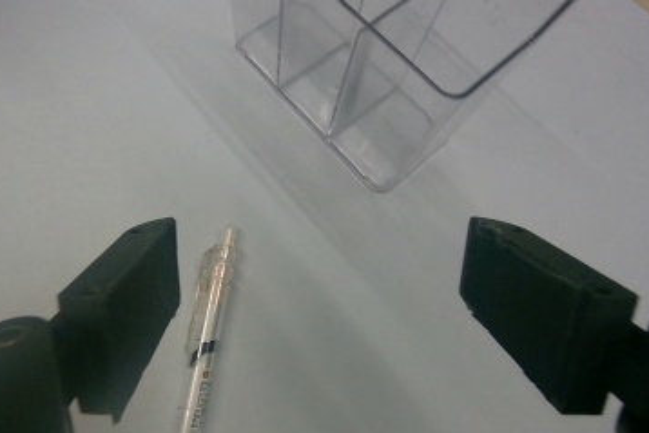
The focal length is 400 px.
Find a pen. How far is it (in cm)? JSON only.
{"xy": [216, 269], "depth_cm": 19.2}
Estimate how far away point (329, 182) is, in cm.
20.9
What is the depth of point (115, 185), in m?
0.203
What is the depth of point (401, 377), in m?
0.181
